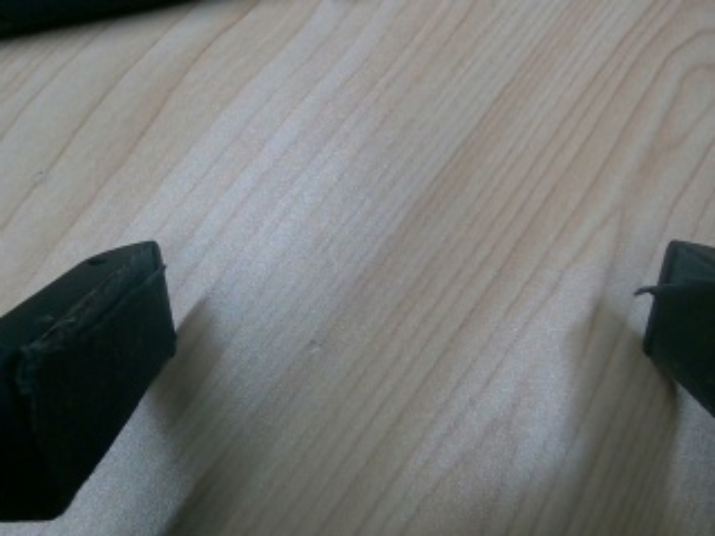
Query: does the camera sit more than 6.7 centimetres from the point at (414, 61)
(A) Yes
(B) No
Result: A
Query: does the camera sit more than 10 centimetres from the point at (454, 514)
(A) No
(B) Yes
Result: A
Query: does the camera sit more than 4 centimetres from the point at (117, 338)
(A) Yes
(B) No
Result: A
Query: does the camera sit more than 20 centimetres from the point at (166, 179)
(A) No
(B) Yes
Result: A
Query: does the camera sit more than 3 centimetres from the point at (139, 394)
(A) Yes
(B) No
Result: A
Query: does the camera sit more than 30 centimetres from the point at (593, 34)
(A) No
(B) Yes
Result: A
